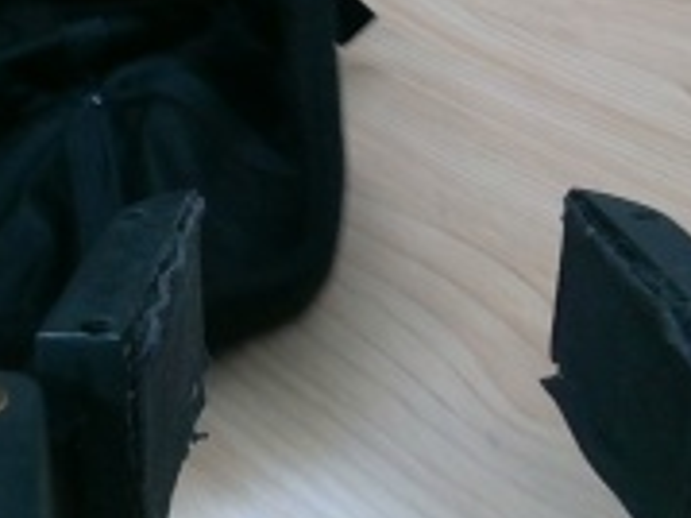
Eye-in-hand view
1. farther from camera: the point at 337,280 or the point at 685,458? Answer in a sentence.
The point at 337,280 is more distant.
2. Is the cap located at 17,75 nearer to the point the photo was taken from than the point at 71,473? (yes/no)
no
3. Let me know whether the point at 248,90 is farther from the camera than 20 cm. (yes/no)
yes
